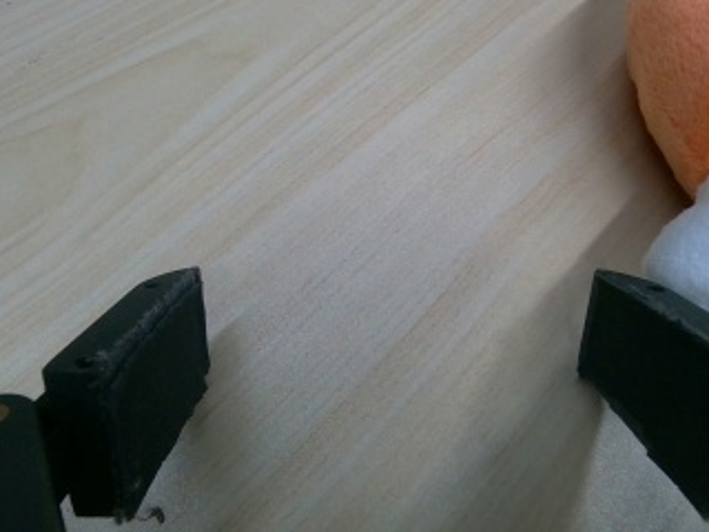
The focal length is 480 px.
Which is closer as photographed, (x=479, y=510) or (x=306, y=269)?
(x=479, y=510)

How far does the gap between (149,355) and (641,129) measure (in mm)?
142

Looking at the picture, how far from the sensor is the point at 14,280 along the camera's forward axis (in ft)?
0.38

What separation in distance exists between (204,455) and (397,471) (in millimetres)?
39

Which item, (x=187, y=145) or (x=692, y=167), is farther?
(x=187, y=145)

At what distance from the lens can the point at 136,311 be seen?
7.3 centimetres

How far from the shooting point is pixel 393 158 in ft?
0.43

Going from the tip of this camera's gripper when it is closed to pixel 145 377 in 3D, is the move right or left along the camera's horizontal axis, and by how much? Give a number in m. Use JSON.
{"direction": "left", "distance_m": 0.039}

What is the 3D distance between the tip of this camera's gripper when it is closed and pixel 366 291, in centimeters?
0.6

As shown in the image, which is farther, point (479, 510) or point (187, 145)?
point (187, 145)

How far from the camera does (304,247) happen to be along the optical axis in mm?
120

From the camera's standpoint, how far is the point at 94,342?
6.5 cm

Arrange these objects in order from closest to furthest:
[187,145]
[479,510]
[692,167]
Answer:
1. [479,510]
2. [692,167]
3. [187,145]

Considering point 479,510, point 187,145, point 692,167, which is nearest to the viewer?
point 479,510

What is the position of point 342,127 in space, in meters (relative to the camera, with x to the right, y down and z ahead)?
(-0.003, -0.040, 0.138)

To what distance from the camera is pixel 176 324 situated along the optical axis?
7.8 cm

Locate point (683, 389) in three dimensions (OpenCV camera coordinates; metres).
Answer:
(0.048, 0.018, 0.069)

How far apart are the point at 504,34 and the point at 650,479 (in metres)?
0.13

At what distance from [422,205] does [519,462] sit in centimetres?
6.5

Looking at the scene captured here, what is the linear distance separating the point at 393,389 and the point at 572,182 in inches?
2.93

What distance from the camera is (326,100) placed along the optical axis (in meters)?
0.14

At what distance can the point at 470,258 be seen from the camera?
118 millimetres

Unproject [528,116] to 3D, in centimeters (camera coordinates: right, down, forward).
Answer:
(5.1, -4.4, 14.0)

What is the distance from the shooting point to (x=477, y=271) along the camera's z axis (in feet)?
0.38

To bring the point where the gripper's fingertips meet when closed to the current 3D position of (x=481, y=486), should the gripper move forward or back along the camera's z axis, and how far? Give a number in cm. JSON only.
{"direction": "back", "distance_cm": 1.8}

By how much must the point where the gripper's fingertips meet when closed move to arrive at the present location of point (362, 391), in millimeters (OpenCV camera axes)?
(-7, 19, -10)

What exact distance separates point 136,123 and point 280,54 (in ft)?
0.16
